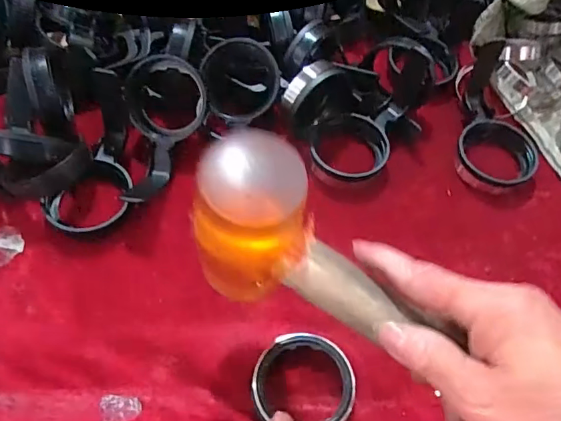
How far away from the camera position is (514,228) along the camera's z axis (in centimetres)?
45.3

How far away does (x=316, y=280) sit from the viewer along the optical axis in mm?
256

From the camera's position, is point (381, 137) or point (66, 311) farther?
point (381, 137)

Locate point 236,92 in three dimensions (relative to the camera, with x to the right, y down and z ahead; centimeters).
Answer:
(-4.3, -11.5, 49.2)

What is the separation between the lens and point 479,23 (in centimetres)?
53.2

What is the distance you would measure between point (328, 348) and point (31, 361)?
0.218m

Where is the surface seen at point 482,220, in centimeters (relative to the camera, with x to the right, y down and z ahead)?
(18.2, 0.9, 45.6)

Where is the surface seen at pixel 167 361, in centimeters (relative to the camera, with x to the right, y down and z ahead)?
(-8.3, 11.1, 37.1)

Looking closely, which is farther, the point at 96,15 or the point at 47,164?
the point at 96,15

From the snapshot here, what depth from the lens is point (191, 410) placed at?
358 millimetres

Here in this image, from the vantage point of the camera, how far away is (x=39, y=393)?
362mm

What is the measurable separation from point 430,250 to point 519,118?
0.180 m

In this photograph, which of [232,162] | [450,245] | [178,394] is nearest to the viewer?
[232,162]

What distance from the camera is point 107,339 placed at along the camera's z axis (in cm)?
38.3

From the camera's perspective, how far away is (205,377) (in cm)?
36.5

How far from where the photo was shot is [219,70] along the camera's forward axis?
483 millimetres

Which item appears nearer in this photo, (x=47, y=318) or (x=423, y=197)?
(x=47, y=318)

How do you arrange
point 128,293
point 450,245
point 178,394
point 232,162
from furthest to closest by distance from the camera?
1. point 450,245
2. point 128,293
3. point 178,394
4. point 232,162

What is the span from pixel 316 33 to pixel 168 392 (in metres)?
0.334

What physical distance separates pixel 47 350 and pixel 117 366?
0.184 ft

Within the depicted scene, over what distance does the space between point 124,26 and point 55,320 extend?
276 mm

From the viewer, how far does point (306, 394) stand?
1.196 feet

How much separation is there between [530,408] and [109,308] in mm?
304
